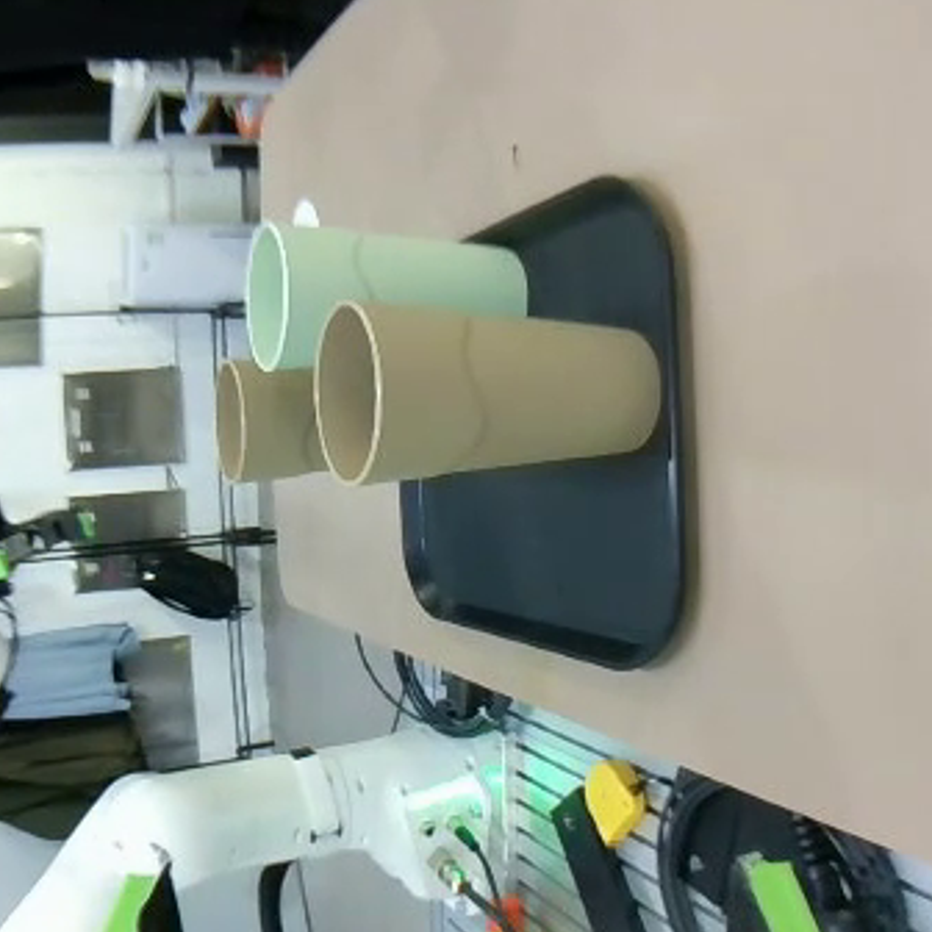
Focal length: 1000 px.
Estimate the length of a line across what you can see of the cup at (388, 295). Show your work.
Physical span ≈ 17.0 cm
Edges: (248, 295), (525, 295)
Span in the image = 525 - 248 = 277 px
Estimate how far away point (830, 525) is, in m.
0.402
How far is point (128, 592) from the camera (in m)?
4.219
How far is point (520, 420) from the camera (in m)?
0.458
